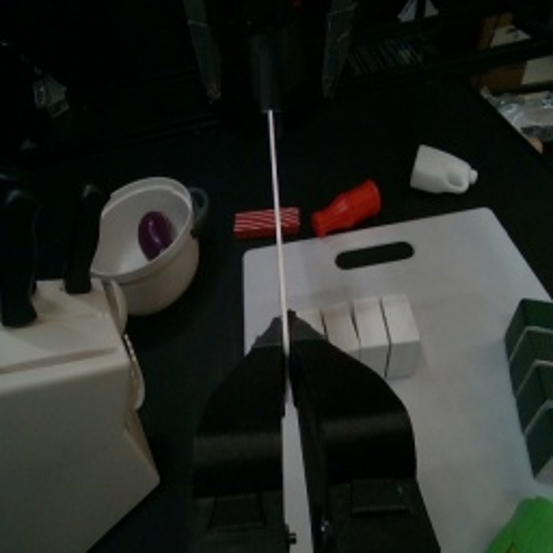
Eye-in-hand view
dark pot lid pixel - not visible
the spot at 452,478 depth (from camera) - 0.257 m
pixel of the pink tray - no pink tray visible
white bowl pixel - 147,227
